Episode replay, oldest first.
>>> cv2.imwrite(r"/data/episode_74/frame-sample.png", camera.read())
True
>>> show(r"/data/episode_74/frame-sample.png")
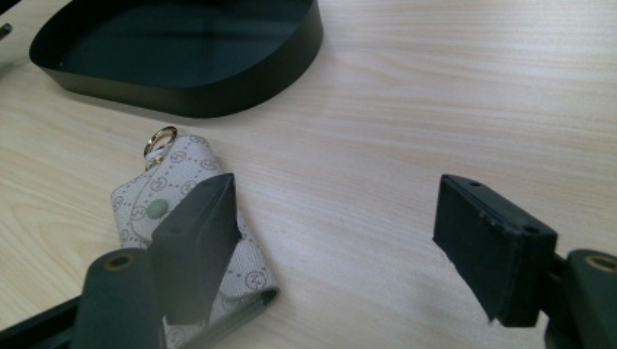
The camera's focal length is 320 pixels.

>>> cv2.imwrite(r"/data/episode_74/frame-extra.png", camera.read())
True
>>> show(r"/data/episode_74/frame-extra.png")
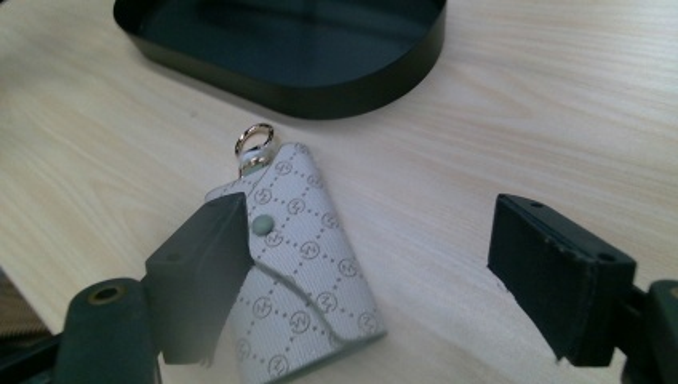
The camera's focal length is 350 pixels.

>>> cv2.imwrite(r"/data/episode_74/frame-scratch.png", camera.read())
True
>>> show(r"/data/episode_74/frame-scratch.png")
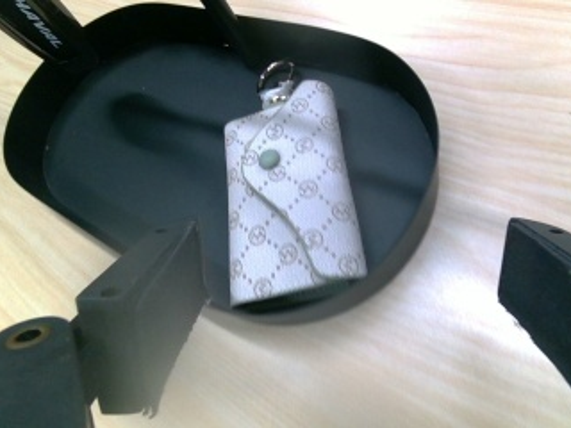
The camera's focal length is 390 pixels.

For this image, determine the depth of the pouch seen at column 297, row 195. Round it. The camera is separated from the pouch seen at column 297, row 195 by 17 centimeters.
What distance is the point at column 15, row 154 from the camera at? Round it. Along the camera's viewing axis, the point at column 15, row 154 is 27 centimeters out.
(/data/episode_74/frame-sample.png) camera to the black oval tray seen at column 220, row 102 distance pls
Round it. As far as I can tell, the black oval tray seen at column 220, row 102 is 21 centimeters from the camera.
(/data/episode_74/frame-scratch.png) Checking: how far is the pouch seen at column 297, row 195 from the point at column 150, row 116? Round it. From the pouch seen at column 297, row 195 to the point at column 150, row 116 it is 15 centimeters.
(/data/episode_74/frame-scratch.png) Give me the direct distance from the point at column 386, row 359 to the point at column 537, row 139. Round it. The point at column 386, row 359 and the point at column 537, row 139 are 12 centimeters apart.
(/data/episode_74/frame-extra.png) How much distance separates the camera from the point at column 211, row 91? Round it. The estimated depth of the point at column 211, row 91 from the camera is 26 centimeters.
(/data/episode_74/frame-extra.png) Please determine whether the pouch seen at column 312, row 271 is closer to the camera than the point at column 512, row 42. Yes
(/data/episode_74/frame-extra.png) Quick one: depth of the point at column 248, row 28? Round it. The point at column 248, row 28 sits 29 centimeters from the camera.
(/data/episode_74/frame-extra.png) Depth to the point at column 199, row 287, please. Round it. The camera sees the point at column 199, row 287 at a depth of 7 centimeters.
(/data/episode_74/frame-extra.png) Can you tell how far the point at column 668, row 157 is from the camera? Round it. The distance from the camera to the point at column 668, row 157 is 17 centimeters.
